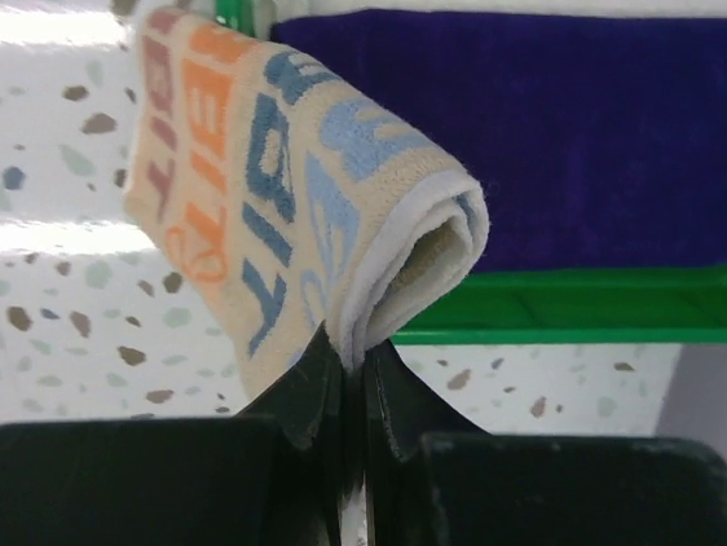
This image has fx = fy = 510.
Operator: Hey, which is nearer the camera, the surface at x=600, y=309 or the surface at x=286, y=22? Return JSON.
Robot: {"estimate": "surface at x=286, y=22"}
Operator: What depth does the camera see the surface at x=422, y=404 at (cm)? Return JSON.
Robot: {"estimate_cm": 8.4}
Operator: I'd like the distance from the camera to the surface at x=181, y=379. Use cm. Return JSON.
Robot: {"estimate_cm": 37.5}
Operator: How far back from the lens is the surface at x=639, y=32 (cm)? Return JSON.
Robot: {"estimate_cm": 27.2}
Operator: Determine whether the surface at x=637, y=259 is positioned at a distance of less than 20 centimetres from the camera. Return JSON.
Robot: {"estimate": false}
Operator: Please estimate how far the surface at x=422, y=404 lies from the surface at x=181, y=379. Use cm. Return JSON.
Robot: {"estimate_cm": 33.0}
